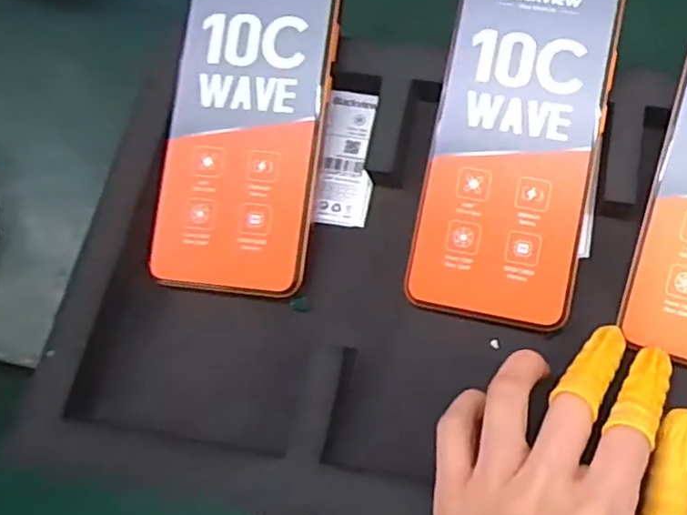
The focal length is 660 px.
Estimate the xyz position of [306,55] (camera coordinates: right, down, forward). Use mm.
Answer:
(-16, -98, 326)

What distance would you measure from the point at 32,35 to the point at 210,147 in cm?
18.6

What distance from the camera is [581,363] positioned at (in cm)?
25.8

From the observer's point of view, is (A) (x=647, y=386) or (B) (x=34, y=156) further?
(B) (x=34, y=156)

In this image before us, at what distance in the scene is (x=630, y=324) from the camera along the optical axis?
0.913 feet

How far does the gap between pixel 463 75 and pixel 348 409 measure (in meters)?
0.16

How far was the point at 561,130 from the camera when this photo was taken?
0.943 feet

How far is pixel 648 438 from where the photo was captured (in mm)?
231

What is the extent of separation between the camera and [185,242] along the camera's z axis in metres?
0.34

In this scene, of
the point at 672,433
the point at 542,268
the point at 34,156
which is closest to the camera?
the point at 672,433

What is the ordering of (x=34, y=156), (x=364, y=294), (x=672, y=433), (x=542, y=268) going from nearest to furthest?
(x=672, y=433)
(x=542, y=268)
(x=364, y=294)
(x=34, y=156)

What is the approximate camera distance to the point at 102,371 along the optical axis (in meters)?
0.34

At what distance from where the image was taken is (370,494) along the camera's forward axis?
0.966 ft

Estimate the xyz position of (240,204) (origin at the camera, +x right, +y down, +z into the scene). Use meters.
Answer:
(-0.046, -0.026, 0.332)

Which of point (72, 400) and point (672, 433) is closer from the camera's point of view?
point (672, 433)

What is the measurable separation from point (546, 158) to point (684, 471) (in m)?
0.14

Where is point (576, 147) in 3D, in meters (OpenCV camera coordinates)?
(0.107, -0.050, 0.285)

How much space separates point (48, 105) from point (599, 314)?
1.144 ft

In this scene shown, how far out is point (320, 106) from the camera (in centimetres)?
32.3

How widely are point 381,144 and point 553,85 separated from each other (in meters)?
0.09

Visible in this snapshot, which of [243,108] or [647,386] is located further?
[243,108]

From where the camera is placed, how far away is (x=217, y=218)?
33.6 cm

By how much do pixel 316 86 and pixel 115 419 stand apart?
17.7 centimetres
